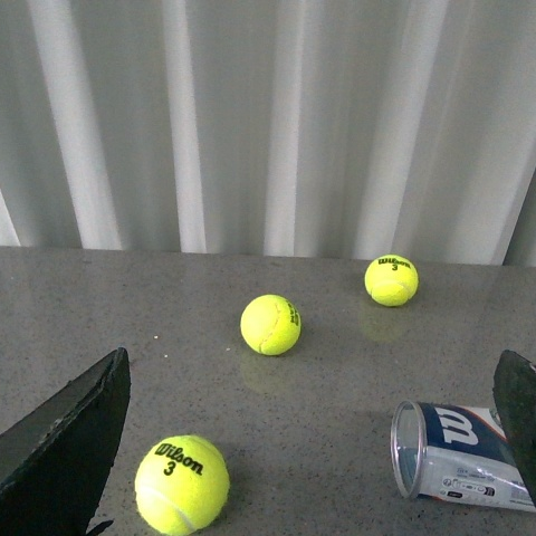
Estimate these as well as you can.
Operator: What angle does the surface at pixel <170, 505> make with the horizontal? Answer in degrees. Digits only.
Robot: 59
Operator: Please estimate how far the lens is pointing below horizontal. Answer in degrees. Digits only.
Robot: 30
